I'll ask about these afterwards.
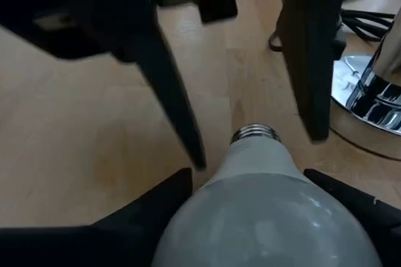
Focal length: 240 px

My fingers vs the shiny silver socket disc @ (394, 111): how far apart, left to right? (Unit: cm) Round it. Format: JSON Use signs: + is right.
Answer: {"right_cm": 10}
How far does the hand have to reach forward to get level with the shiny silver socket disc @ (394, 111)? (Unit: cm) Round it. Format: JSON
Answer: {"result_cm": 5}
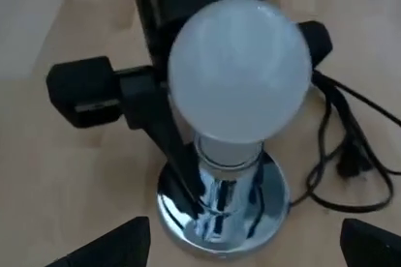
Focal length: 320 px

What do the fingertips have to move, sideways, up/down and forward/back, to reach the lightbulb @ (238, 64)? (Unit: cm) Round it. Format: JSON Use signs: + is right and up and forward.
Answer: {"right_cm": 0, "up_cm": 5, "forward_cm": 3}
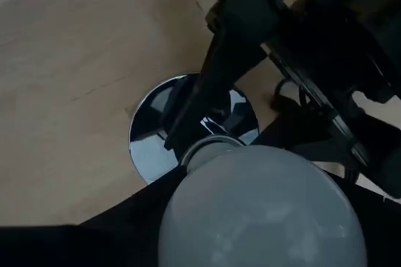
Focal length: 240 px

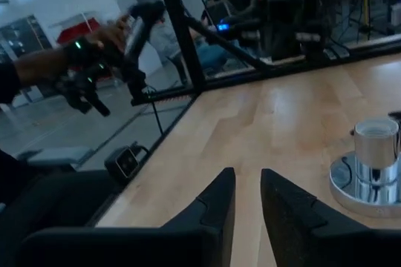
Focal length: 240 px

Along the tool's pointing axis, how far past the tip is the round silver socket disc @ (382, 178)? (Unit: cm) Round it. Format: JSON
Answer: {"result_cm": 12}
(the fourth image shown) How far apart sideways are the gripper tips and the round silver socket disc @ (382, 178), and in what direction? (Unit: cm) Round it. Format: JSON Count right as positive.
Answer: {"right_cm": 15}
